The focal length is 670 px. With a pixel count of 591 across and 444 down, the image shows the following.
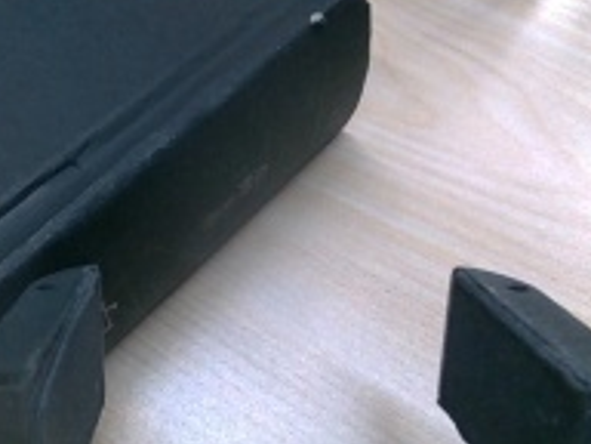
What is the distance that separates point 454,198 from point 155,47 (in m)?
0.074

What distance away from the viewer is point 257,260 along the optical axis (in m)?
0.140

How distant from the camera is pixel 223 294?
135 millimetres

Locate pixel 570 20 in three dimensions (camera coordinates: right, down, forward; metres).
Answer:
(0.073, -0.054, 0.195)

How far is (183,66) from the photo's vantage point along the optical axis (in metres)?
0.120

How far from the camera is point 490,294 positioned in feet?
0.296

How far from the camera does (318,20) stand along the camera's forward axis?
5.19 inches

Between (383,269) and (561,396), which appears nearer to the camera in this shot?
(561,396)

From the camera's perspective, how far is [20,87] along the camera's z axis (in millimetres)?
113

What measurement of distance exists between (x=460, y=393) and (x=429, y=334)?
3.9 centimetres

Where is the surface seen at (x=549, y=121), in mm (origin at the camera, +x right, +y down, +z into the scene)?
(60, -24, 172)

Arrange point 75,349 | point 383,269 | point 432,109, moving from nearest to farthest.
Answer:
point 75,349 < point 383,269 < point 432,109

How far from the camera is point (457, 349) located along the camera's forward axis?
0.318 feet

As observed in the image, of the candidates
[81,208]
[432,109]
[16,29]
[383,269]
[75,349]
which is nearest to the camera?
[75,349]

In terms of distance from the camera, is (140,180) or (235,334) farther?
(235,334)

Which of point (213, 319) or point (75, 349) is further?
point (213, 319)

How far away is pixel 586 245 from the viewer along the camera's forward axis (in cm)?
15.1

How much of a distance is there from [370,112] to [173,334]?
7.5cm

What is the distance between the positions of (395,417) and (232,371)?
0.031 meters

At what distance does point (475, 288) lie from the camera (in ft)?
0.306

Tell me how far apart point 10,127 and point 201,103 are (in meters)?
0.032

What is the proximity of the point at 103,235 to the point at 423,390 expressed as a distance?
66 millimetres

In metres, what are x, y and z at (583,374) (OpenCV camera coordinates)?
(0.029, 0.016, 0.072)
